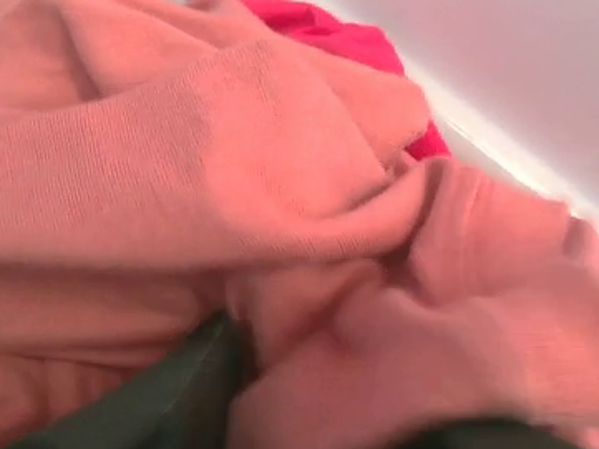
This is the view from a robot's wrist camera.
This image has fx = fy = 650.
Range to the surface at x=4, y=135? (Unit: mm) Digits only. 118
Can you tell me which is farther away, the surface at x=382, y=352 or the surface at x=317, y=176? surface at x=317, y=176
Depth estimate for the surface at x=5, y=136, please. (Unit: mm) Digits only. 118
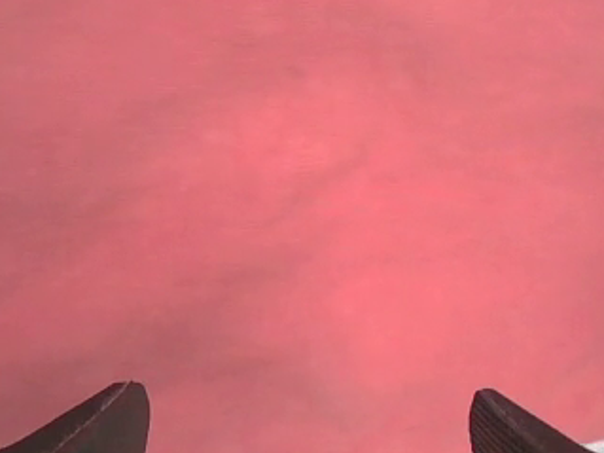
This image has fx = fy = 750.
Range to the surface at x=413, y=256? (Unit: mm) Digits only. 229
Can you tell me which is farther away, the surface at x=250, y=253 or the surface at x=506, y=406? surface at x=250, y=253
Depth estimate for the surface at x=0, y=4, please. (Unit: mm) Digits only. 183
